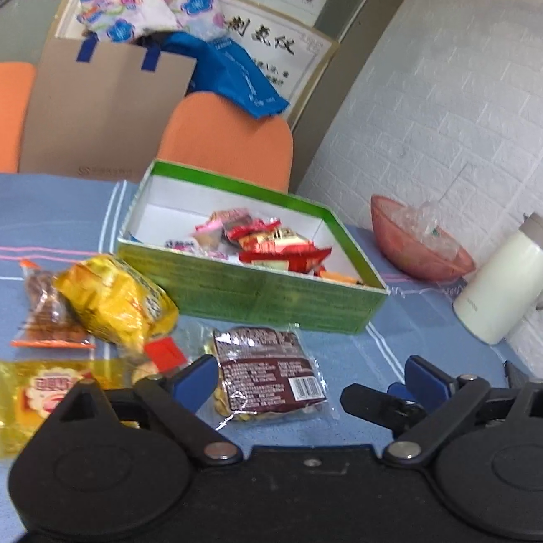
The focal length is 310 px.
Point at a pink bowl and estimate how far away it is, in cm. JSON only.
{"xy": [417, 247], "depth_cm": 49.6}
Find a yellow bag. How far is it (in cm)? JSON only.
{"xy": [112, 296], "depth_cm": 17.5}
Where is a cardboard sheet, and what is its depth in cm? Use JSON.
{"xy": [99, 112], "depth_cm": 50.8}
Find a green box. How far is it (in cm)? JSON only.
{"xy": [254, 292], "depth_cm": 26.7}
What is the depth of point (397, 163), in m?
0.821
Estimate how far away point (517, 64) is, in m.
0.495
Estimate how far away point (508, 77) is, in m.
0.524
